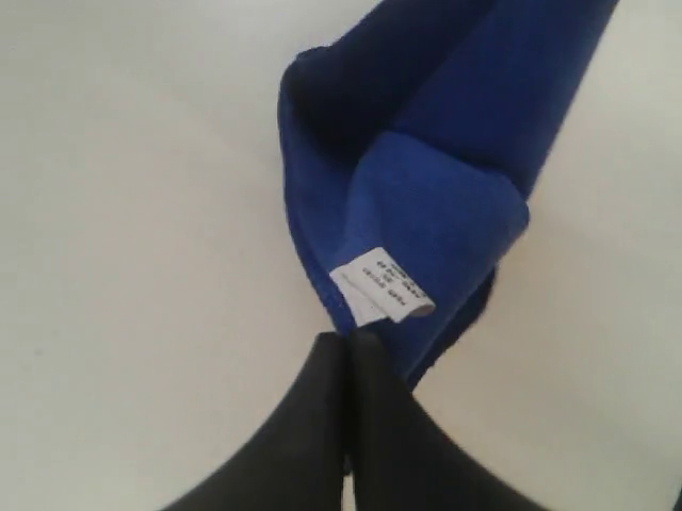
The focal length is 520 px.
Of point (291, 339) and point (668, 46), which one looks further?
point (668, 46)

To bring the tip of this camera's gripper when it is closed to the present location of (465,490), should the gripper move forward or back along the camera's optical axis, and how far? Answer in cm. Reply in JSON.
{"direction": "back", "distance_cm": 5.7}

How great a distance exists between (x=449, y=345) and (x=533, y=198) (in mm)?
131

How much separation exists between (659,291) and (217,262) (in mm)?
320

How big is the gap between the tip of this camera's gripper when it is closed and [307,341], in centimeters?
25.5

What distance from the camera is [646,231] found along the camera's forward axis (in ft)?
1.301

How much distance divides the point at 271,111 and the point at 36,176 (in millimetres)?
180

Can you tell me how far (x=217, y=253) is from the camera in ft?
1.255

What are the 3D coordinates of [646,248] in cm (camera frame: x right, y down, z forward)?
(22.7, 1.2, 39.3)

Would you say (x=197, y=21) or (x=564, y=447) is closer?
(x=564, y=447)

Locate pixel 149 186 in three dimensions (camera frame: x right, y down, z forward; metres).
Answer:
(-0.142, -0.034, 0.393)

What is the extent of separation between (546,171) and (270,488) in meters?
0.392

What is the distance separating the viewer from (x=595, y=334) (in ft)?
1.225

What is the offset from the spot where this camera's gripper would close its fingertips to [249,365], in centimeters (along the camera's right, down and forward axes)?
(-6.4, 6.1, 24.4)

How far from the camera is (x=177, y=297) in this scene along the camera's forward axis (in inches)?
14.73

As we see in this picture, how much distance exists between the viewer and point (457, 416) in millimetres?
356

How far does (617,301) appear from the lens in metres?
0.380

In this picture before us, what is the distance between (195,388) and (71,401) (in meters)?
0.081

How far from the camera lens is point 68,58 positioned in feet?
1.366

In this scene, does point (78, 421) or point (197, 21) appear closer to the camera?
point (78, 421)

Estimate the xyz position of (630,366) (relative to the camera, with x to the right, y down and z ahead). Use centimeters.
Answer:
(20.2, 9.4, 36.8)

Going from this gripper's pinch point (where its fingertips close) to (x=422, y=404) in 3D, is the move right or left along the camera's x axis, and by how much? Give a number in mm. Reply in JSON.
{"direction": "right", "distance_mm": 55}

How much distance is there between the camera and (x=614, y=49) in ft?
1.457

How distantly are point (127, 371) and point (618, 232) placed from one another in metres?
0.367

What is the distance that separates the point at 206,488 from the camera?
6.4 cm
